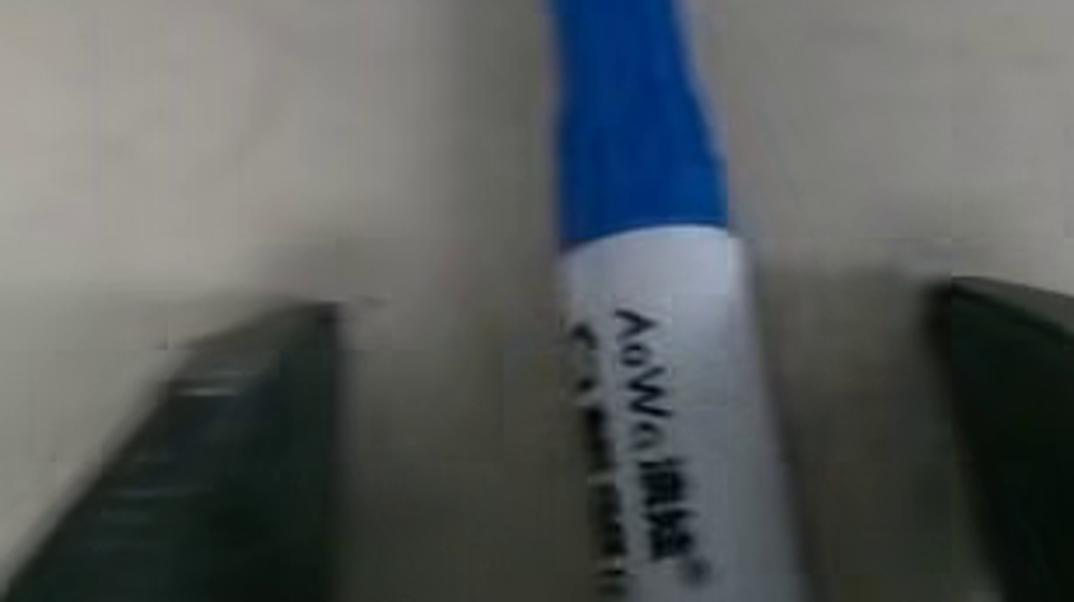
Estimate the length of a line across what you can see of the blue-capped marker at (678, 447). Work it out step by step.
Physical size ≈ 1.3 cm
Edge pixels: (590, 458), (778, 436)
Size in pixels = √((778 - 590)² + (458 - 436)²) = 189 px
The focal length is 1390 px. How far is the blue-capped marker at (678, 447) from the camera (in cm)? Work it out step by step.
Depth = focal length · physical size / size in pixels = 1390 · 1.3 / 189 = 9.6 cm
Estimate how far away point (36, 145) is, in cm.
11.7
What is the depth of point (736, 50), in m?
0.116
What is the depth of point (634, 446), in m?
0.096
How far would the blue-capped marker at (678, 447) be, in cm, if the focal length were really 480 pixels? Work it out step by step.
Depth = focal length · physical size / size in pixels = 480 · 1.3 / 189 = 3.3 cm
